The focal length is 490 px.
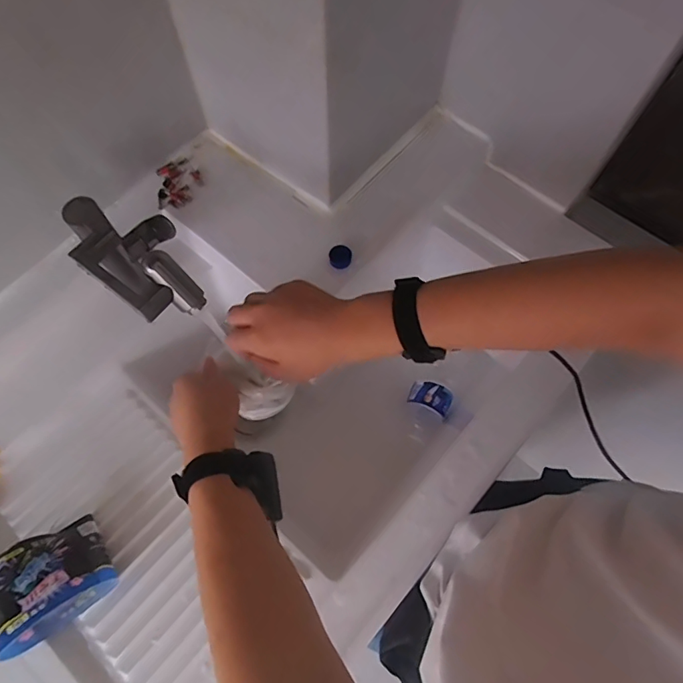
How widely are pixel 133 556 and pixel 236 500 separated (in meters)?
0.263

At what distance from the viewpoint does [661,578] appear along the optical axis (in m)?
0.288

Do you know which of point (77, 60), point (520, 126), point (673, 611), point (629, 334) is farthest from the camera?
point (520, 126)

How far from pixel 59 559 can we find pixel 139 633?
120 millimetres

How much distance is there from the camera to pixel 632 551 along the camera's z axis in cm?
32.9

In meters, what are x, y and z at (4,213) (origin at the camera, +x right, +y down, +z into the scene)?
(-0.411, -0.155, 0.585)

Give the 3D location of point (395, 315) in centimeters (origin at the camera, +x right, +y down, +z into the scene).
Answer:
(4.5, -2.2, 41.9)

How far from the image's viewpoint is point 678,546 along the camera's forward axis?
0.311m

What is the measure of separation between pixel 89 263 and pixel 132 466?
0.833ft

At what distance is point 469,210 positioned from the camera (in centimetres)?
72.5

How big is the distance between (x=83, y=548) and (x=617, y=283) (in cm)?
58.3

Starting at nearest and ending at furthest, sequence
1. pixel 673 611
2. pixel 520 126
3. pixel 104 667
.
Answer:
pixel 673 611 < pixel 104 667 < pixel 520 126

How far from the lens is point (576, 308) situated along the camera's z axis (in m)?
0.369

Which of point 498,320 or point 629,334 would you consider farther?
point 498,320

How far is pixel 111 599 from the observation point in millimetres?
527

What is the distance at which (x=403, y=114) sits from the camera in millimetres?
735

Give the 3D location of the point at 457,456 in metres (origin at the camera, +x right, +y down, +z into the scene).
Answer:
(0.138, 0.139, 0.585)

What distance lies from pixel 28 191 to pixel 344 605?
621 millimetres

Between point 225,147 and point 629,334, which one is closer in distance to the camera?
point 629,334

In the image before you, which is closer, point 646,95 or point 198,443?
point 198,443

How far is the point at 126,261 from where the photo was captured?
59.9 cm

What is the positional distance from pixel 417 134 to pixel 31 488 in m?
0.723

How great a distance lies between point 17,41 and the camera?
0.538 m
